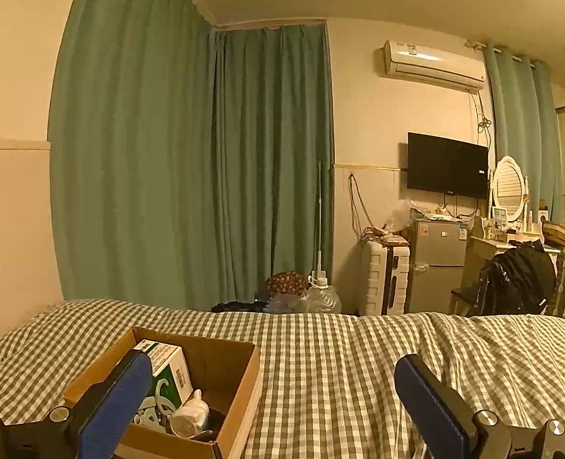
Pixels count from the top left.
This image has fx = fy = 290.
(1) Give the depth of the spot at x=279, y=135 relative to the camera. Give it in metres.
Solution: 2.26 metres.
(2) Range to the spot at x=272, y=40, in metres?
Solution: 2.18 metres.
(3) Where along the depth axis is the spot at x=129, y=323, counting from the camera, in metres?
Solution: 0.60 metres.
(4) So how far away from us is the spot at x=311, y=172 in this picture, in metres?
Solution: 2.27 metres.
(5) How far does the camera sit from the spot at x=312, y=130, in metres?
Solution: 2.23 metres.
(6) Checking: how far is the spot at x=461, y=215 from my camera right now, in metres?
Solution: 2.05 metres.
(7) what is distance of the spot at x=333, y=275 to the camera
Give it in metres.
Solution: 2.28 metres.
